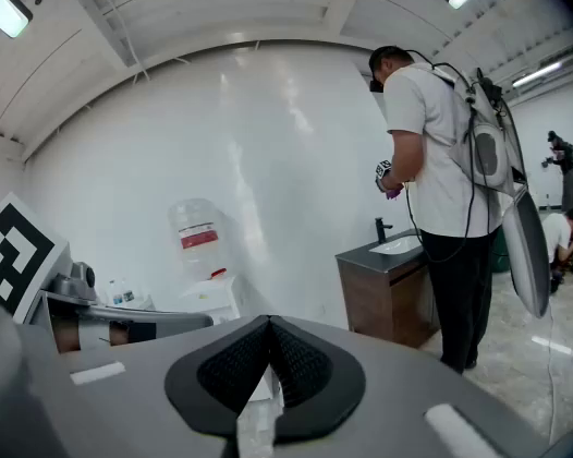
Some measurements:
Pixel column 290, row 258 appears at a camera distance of 105 cm.
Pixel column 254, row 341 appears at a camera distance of 8 cm.
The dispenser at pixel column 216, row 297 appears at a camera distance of 76 cm.
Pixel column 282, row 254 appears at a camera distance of 104 cm.
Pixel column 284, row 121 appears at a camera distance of 98 cm.
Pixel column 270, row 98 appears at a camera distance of 96 cm.
